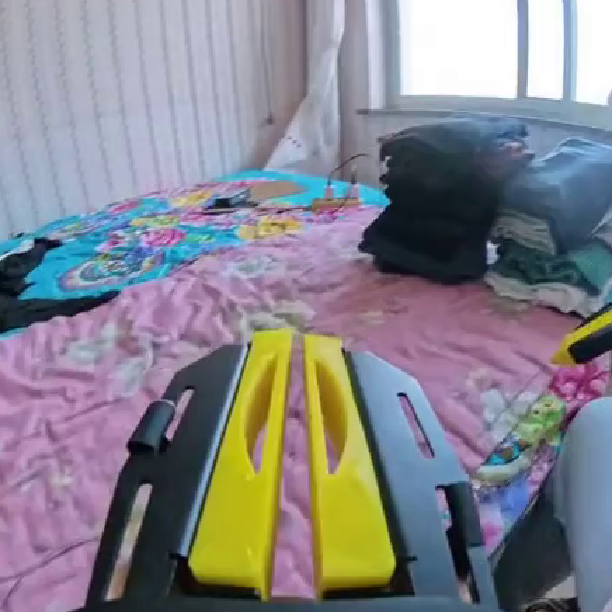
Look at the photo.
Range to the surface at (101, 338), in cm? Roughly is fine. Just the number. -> 70
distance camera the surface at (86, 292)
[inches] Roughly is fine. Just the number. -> 36
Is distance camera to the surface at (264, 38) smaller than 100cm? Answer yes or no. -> no
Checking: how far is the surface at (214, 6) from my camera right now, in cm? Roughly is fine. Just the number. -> 180
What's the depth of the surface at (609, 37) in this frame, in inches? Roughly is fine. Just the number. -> 48
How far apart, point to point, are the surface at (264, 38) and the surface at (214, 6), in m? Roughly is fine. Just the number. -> 0.37
